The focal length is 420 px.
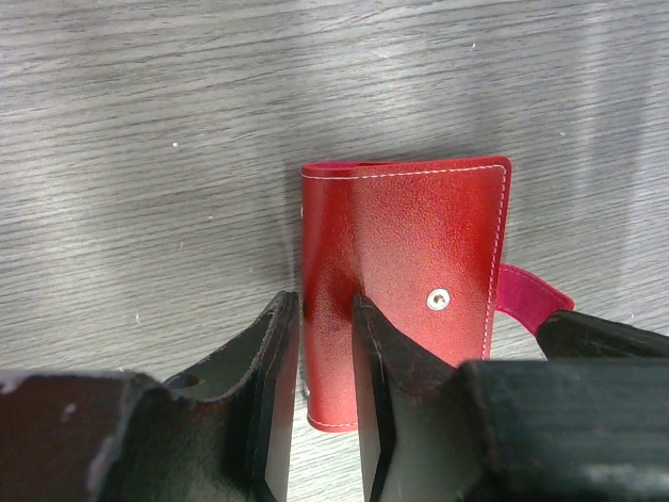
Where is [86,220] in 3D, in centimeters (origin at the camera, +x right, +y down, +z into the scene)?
(-7.9, -1.0, 13.2)

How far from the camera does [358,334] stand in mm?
112

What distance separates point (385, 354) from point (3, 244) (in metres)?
0.122

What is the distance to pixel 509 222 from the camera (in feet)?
0.567

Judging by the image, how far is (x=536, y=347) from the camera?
201mm

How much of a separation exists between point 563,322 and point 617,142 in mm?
97

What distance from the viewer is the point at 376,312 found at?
0.120 meters

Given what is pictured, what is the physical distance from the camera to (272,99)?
13.4cm

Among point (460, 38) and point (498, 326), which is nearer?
point (460, 38)

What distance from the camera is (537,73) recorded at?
154mm

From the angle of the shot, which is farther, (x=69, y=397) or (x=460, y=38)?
(x=460, y=38)

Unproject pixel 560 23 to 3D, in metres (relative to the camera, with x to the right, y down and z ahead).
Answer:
(0.082, -0.082, 0.150)

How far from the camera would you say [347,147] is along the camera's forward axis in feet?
0.477

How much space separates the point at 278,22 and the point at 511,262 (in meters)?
0.131

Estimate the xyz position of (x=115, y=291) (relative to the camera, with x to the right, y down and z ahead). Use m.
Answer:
(-0.075, 0.014, 0.142)

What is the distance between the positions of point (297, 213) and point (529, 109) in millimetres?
97

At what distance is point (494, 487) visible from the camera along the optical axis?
0.032m

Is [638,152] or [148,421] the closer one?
[148,421]

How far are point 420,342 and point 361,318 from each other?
0.053 m

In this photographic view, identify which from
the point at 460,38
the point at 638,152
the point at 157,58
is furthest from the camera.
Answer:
the point at 638,152

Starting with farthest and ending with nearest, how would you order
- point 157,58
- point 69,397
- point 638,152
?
point 638,152
point 157,58
point 69,397

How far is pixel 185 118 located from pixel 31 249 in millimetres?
64

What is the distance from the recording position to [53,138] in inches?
4.82
